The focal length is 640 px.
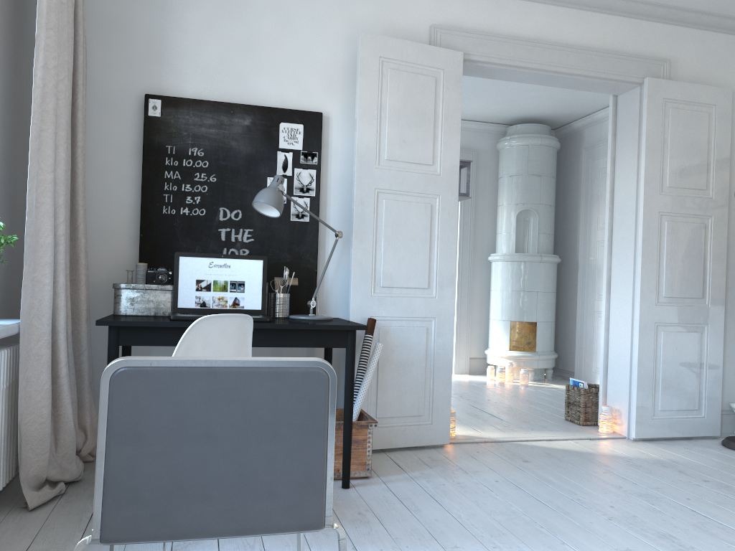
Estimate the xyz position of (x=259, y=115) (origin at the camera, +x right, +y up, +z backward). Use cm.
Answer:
(-59, 94, -349)

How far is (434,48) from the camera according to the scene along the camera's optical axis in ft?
12.1

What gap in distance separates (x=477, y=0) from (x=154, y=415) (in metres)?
3.53

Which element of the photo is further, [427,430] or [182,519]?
[427,430]

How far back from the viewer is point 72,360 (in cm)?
287

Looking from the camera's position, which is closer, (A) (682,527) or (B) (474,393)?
(A) (682,527)

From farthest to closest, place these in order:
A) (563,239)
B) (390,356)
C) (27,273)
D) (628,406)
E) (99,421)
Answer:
(563,239) > (628,406) > (390,356) > (27,273) > (99,421)

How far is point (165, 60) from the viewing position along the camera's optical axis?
134 inches

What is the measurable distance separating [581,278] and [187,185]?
184 inches

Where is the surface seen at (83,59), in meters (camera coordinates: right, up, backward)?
(-1.42, 1.14, -3.18)

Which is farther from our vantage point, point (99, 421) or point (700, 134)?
point (700, 134)

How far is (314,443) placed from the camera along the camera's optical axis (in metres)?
1.24

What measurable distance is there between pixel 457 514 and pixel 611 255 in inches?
99.4

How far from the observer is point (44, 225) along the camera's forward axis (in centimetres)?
254

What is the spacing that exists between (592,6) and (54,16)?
315 centimetres

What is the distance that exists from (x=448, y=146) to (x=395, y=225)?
59 centimetres

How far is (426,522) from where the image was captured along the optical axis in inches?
100

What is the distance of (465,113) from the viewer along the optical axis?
22.2ft

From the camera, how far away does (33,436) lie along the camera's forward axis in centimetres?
256

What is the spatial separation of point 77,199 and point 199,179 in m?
0.64

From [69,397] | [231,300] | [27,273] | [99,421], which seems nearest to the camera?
[99,421]

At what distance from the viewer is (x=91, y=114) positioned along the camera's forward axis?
131 inches

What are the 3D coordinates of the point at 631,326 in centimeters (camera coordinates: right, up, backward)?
(174, -26, -418)
